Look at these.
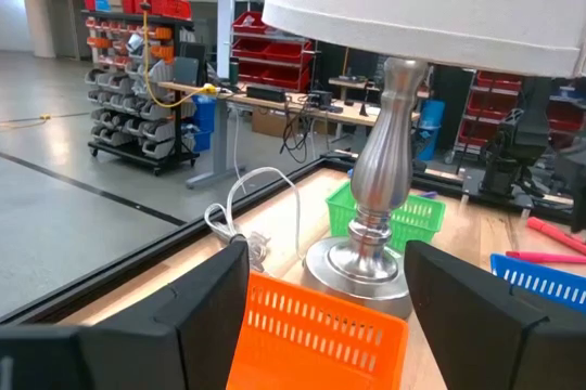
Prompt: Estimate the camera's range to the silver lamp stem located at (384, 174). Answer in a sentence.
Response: The camera is separated from the silver lamp stem located at (384, 174) by 328 millimetres.

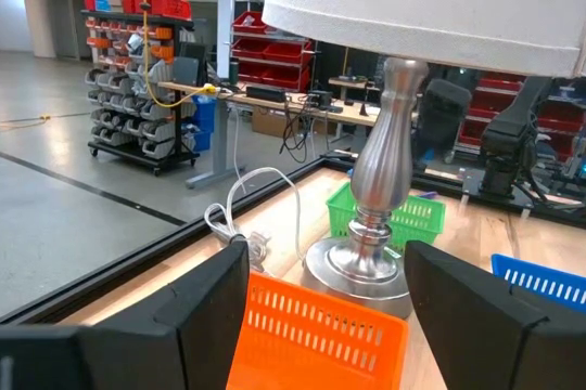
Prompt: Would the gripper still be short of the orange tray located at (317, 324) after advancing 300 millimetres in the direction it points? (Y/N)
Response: N

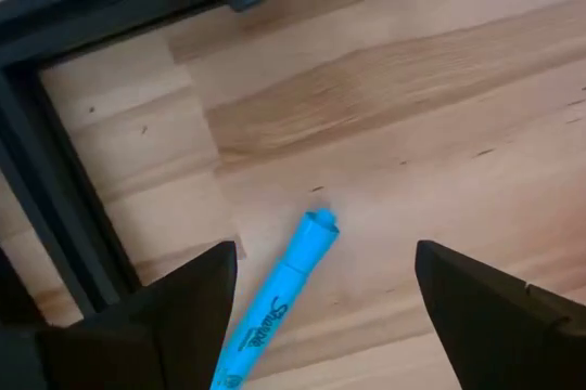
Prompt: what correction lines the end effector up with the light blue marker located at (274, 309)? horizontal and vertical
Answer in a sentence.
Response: The alignment correction needed for the light blue marker located at (274, 309) in the gripper frame is 21 millimetres to the left and 44 millimetres down.

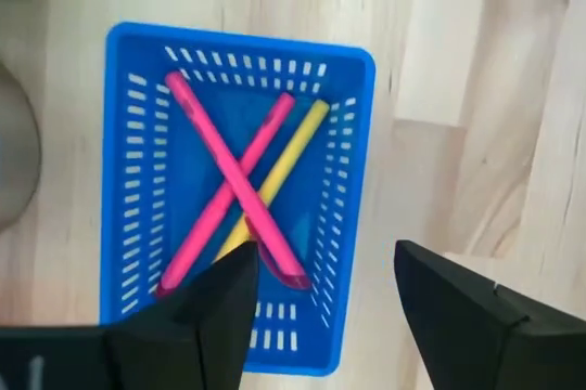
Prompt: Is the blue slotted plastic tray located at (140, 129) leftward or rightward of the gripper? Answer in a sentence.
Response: Horizontally, the blue slotted plastic tray located at (140, 129) is offset from the gripper to the left.

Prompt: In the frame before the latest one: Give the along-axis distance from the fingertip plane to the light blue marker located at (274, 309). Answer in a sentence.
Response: Depth-wise, along the approach, the light blue marker located at (274, 309) lies in front of the fingers by 33 millimetres.

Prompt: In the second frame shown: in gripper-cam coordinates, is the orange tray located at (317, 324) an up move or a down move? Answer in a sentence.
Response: The gripper, to aim squarely at the orange tray located at (317, 324), must move in the image down.

